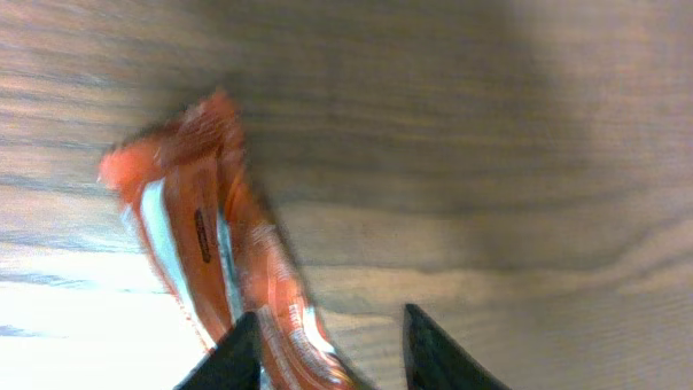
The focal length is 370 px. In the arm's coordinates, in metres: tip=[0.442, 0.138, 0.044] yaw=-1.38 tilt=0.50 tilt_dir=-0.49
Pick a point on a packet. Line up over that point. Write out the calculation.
Packet: pixel (194, 213)
Going straight down, the gripper lands at: (282, 293)
Offset right in the picture ≈ -0.031 m
Offset up in the picture ≈ 0.030 m
Picture right, in the arm's axes = (cos(yaw), sin(yaw)) = (cos(-1.38), sin(-1.38)) = (0.190, -0.982)
Picture up, in the arm's axes = (-sin(yaw), cos(yaw)) = (0.982, 0.190)
Move = offset right · picture right + offset up · picture up = -0.031 · (0.190, -0.982) + 0.030 · (0.982, 0.190) = (0.024, 0.036) m
New position = tip + move = (0.442, 0.138) + (0.024, 0.036) = (0.466, 0.174) m
Distance to move = √(0.024² + 0.036²) = 0.043 m
Lined up already (within 0.02 m)? 0.043 ≥ 0.02, so no
